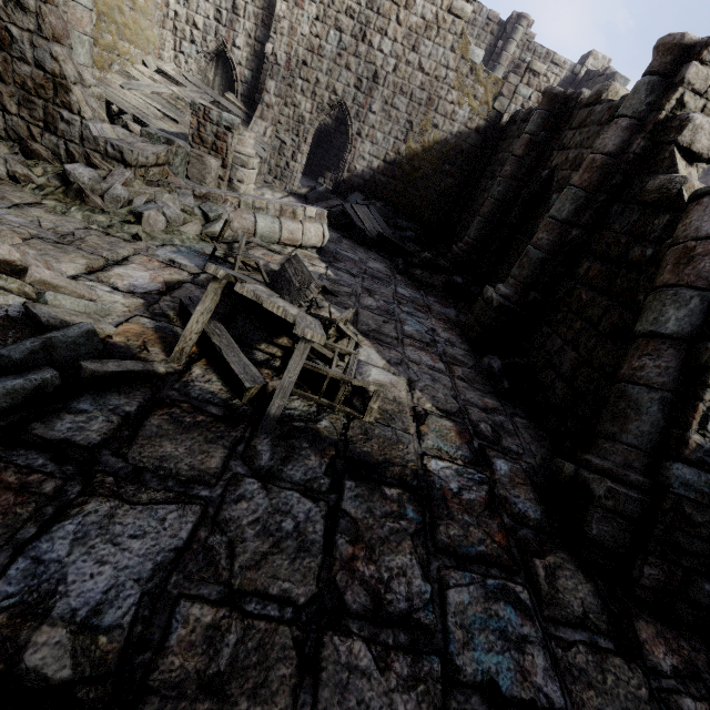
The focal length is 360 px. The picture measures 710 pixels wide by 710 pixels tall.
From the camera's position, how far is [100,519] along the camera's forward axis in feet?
7.80

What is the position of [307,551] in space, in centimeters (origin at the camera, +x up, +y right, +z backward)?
(-151, -36, -273)

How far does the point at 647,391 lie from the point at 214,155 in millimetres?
11779

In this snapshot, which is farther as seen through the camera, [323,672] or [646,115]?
[646,115]

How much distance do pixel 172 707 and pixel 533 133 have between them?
1311 centimetres

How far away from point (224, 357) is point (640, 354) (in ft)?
15.9

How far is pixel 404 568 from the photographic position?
290cm

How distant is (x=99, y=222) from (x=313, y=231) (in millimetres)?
4674

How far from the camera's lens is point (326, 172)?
24047mm

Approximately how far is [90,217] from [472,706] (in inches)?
312

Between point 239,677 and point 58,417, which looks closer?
point 239,677

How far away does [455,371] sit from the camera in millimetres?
6660

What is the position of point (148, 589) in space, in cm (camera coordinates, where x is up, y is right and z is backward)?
(-143, -126, -217)

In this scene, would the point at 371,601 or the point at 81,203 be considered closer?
the point at 371,601

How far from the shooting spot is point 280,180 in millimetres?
15906

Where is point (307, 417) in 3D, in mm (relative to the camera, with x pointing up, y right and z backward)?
(-703, -529, -3980)

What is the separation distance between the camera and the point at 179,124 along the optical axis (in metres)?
12.1

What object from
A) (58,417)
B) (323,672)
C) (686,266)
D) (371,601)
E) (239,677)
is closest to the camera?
(239,677)

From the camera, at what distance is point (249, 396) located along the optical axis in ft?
12.5

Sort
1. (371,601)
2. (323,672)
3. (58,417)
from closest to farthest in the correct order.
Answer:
(323,672) < (371,601) < (58,417)

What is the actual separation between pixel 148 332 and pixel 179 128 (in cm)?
1137

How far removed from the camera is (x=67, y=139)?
671cm

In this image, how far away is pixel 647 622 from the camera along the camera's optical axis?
11.1 feet
